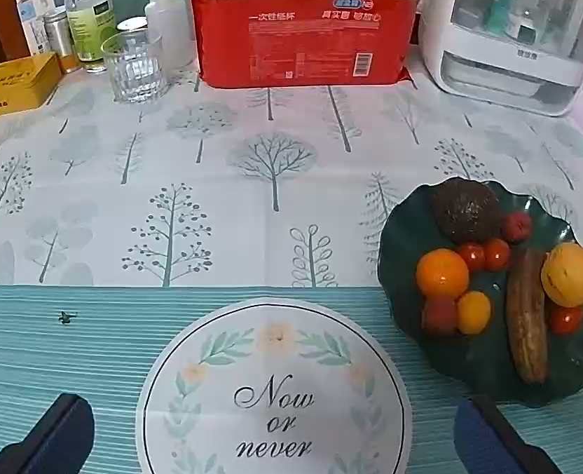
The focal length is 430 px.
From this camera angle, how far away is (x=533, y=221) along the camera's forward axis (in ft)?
1.339

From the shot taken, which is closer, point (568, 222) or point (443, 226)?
point (443, 226)

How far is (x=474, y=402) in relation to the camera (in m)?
0.099

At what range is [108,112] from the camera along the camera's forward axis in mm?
533

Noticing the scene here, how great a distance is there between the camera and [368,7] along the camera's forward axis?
47.7cm

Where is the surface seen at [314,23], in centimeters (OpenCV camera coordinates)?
(3.1, -26.6, 49.0)

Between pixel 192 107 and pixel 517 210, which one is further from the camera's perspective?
pixel 192 107

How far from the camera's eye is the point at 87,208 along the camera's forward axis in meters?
0.417

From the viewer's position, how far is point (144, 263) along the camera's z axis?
1.234 ft

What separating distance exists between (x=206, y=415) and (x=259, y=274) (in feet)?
0.433

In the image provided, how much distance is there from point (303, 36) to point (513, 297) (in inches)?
15.28

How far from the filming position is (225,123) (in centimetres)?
51.3

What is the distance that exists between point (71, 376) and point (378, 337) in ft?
0.831

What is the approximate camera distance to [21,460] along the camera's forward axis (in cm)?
6.8

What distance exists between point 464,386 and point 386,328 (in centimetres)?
8.2

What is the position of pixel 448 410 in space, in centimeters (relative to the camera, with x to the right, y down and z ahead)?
(12.3, 13.1, 29.9)

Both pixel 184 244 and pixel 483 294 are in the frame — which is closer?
pixel 483 294

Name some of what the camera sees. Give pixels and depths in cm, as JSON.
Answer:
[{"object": "large yellow fruit", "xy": [569, 273], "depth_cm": 29.9}, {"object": "yellow tin", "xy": [5, 85], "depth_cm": 51.9}, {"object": "avocado", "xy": [464, 210], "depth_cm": 36.2}, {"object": "white cabinet-like box", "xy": [516, 11], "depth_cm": 47.6}, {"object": "dark green scalloped plate", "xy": [485, 366], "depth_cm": 31.1}, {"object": "browned banana", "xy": [527, 324], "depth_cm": 30.7}]
